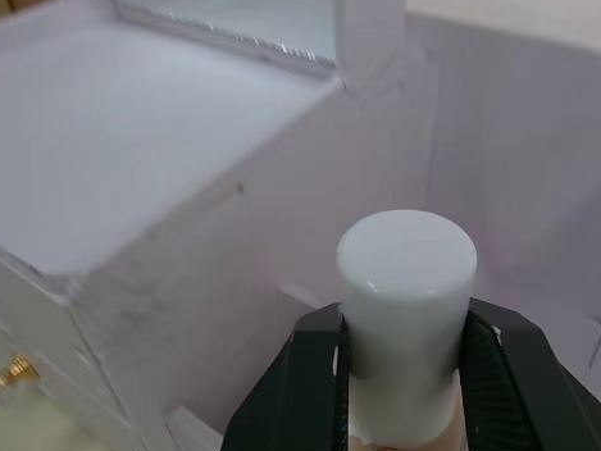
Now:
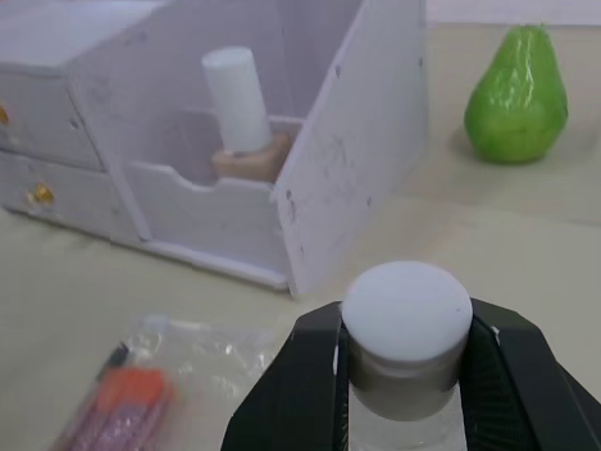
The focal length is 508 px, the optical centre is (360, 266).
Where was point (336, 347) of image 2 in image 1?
on the gripper
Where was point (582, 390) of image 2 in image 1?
on the gripper
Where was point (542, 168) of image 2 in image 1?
out of view
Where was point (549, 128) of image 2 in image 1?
out of view
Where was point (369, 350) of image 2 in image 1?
moved
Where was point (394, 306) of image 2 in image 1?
moved
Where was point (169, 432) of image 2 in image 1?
out of view
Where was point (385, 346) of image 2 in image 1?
moved
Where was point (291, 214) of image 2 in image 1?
out of view
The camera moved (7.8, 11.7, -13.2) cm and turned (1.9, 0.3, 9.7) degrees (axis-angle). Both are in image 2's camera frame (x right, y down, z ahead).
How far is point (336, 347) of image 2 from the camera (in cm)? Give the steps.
Same point in image 1: it moves with the camera, so can't triangulate
Depth ≈ 7.4 cm
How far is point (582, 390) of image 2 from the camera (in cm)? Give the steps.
Same point in image 1: it moves with the camera, so can't triangulate
Depth ≈ 6.7 cm
